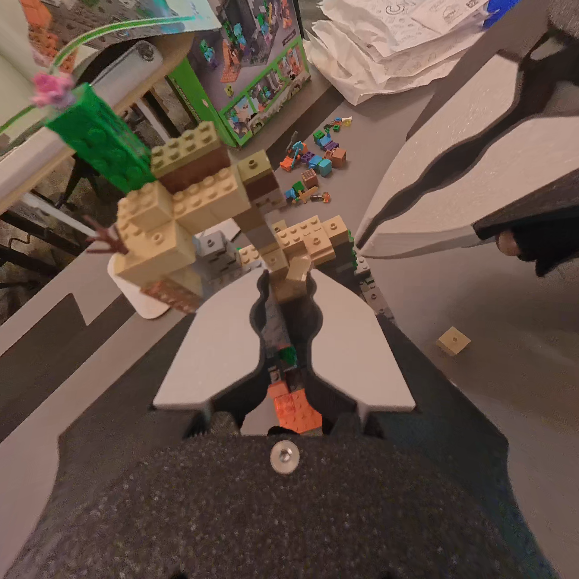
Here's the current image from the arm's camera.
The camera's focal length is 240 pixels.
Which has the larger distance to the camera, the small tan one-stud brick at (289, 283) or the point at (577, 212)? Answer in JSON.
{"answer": "small tan one-stud brick at (289, 283)"}
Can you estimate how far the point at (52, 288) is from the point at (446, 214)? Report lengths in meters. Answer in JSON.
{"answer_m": 0.545}
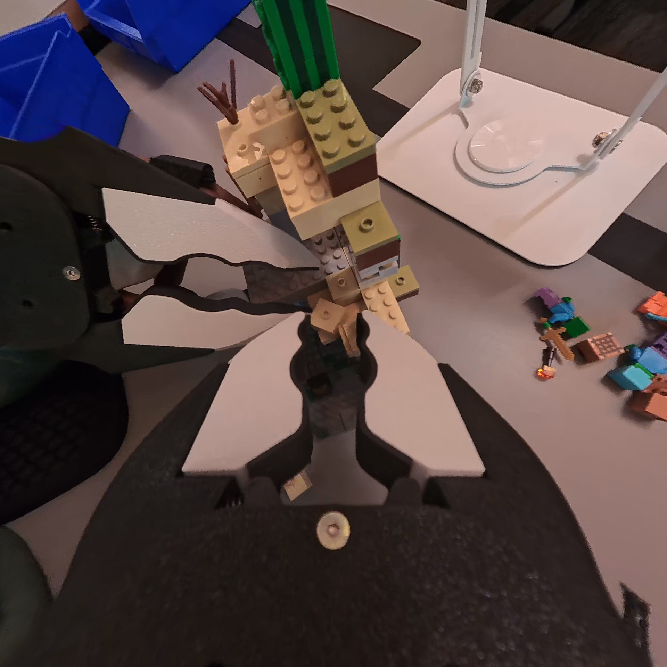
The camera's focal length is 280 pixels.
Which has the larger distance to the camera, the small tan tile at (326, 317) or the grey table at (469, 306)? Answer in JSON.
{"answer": "grey table"}
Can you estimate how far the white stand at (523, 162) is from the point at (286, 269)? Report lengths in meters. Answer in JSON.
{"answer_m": 0.259}
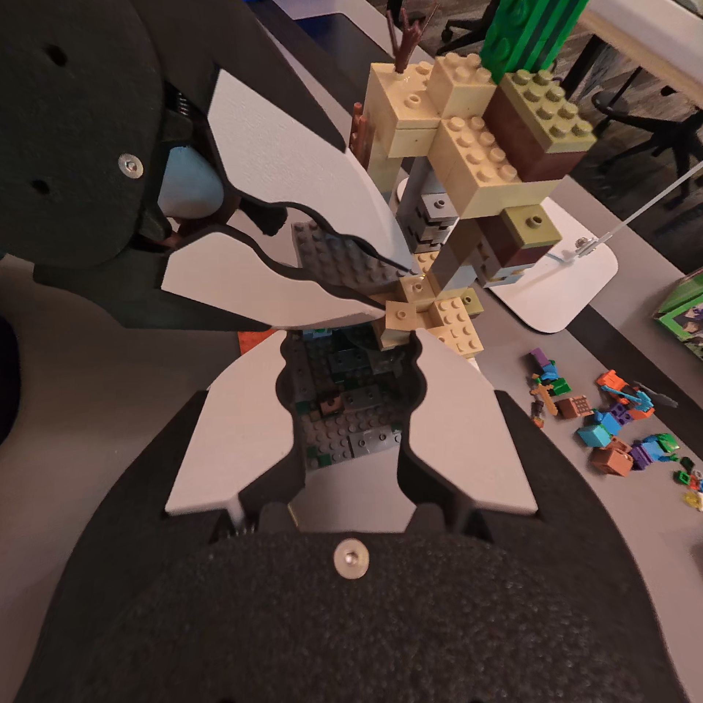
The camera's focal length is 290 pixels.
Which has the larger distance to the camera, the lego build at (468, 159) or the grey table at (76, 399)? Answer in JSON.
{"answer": "grey table"}
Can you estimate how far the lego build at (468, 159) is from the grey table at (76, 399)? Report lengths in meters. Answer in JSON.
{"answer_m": 0.268}
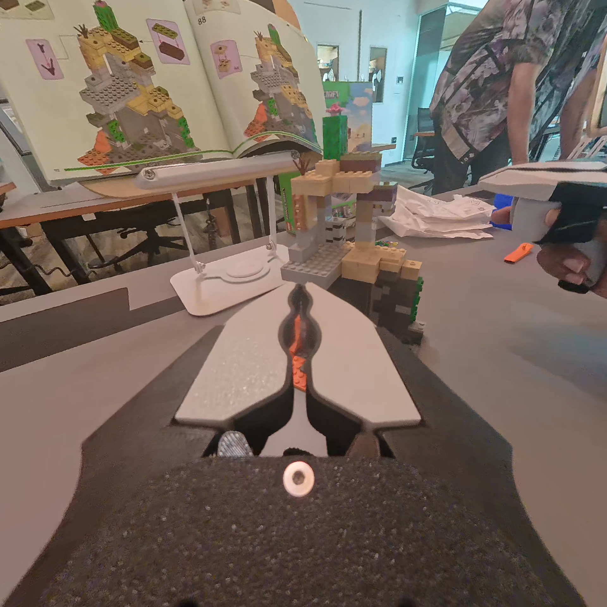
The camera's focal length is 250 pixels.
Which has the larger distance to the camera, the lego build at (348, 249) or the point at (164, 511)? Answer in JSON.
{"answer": "lego build at (348, 249)"}
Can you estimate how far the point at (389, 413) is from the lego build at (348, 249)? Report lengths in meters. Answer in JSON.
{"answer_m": 0.209}
